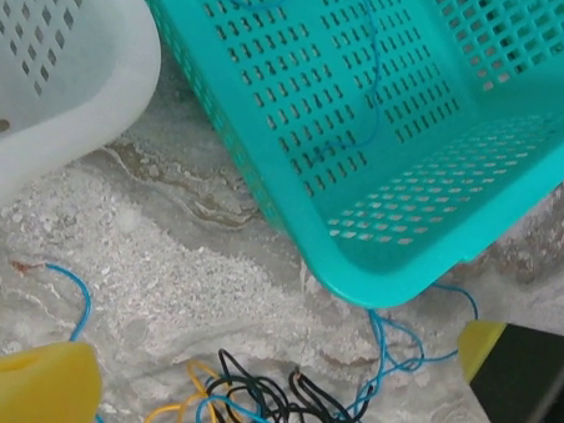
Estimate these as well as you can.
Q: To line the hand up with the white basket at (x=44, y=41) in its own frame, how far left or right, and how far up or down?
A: Left by 12.1 centimeters, up by 4.0 centimeters
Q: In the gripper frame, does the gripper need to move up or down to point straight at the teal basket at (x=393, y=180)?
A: Down
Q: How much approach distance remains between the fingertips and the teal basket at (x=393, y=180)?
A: 21.0 centimeters
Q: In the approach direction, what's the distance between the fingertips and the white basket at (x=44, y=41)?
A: 13.4 centimeters
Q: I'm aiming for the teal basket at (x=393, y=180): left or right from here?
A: Right
